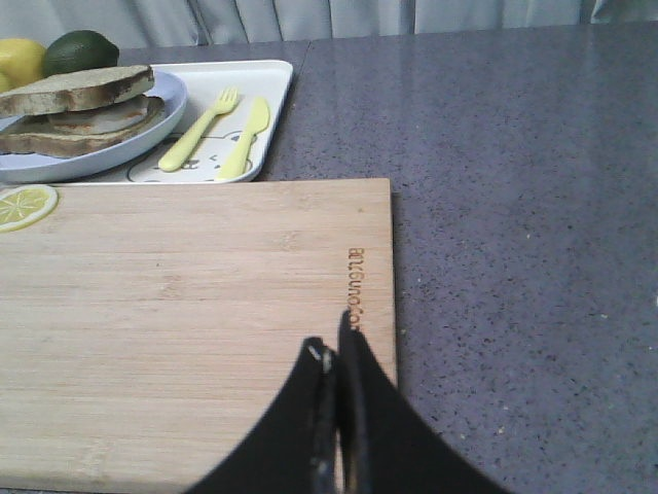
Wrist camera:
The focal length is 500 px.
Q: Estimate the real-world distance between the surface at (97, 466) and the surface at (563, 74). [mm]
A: It comes to 554 millimetres.
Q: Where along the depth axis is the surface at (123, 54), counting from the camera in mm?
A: Estimated at 722 millimetres.
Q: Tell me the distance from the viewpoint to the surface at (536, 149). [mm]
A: Depth: 442 millimetres.
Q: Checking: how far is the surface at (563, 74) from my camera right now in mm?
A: I'd say 549 millimetres.
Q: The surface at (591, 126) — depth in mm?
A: Approximately 463 millimetres.
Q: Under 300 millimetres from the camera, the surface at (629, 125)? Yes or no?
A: no
